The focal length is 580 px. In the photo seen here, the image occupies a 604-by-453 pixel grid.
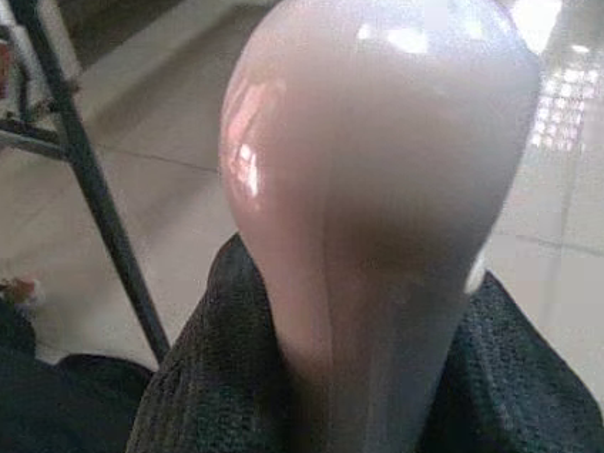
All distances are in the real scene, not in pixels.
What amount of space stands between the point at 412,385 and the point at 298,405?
0.044ft

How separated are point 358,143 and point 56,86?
0.56m

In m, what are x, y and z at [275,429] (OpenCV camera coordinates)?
(-0.003, 0.022, 0.063)

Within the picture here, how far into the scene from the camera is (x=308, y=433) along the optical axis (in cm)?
6.9

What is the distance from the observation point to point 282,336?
0.06 metres

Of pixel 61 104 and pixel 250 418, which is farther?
pixel 61 104

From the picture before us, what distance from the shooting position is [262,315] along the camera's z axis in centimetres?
6.9

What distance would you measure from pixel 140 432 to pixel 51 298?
107.4cm

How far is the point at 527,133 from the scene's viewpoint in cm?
6.7

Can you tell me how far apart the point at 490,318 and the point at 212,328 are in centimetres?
3.3

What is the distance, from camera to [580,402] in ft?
0.21

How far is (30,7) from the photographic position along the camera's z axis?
49.4 centimetres

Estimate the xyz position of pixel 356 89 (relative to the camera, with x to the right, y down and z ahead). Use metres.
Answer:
(0.006, -0.015, 0.061)

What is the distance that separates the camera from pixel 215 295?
0.07 m

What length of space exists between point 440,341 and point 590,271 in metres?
1.01

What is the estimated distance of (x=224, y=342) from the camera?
0.217 ft

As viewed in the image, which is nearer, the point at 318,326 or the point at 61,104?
the point at 318,326

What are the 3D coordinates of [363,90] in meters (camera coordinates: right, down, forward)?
(0.007, -0.014, 0.061)

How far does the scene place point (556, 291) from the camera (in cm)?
93.6
